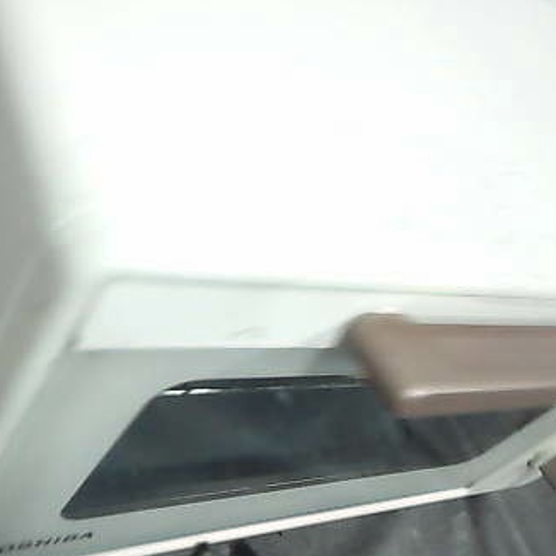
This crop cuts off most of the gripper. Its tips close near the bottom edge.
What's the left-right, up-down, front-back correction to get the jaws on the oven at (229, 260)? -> 0.1 cm to the right / 4.0 cm up / 4.2 cm forward
